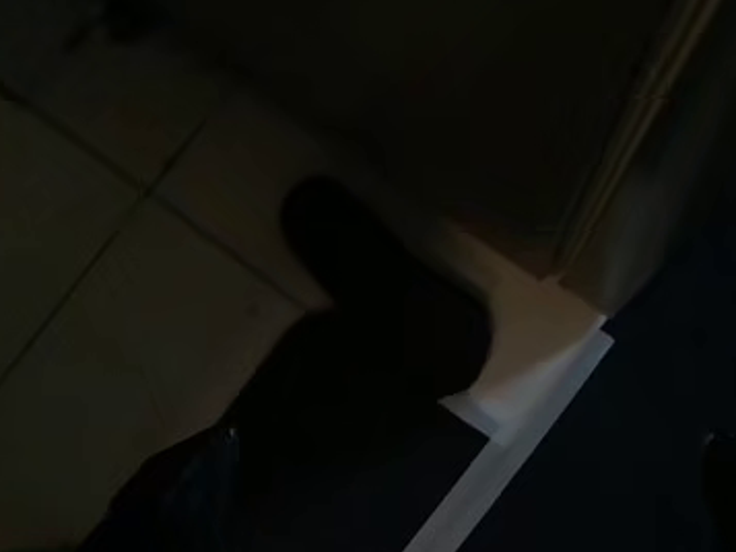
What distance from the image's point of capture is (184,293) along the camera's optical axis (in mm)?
713

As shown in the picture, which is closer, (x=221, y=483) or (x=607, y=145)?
(x=221, y=483)

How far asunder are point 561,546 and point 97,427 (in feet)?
1.267

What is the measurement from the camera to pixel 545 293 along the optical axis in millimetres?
677

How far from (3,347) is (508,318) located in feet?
1.397

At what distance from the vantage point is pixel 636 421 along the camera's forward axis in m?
0.644

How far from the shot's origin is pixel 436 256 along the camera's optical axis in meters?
0.691

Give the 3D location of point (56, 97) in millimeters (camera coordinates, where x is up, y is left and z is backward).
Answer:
(157, 274, -770)

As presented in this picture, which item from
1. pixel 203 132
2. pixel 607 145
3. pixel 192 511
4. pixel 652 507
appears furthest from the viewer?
pixel 203 132

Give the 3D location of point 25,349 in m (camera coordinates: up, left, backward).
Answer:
(-0.063, 0.288, -0.722)

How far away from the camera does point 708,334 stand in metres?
0.653

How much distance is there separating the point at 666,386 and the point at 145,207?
0.457 m

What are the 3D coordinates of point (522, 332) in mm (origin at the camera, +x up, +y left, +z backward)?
(-46, -125, -670)

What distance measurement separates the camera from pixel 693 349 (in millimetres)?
651

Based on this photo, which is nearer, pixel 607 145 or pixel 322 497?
pixel 607 145

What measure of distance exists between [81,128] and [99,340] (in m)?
0.191

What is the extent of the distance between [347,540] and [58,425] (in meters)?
0.259

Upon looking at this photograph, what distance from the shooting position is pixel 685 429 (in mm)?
639

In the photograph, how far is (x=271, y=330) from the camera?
0.696m

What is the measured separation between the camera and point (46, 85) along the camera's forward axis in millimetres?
774

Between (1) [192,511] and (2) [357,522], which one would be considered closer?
(1) [192,511]

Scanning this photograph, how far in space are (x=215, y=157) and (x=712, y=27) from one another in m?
0.530

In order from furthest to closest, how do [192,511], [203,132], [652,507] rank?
[203,132]
[652,507]
[192,511]
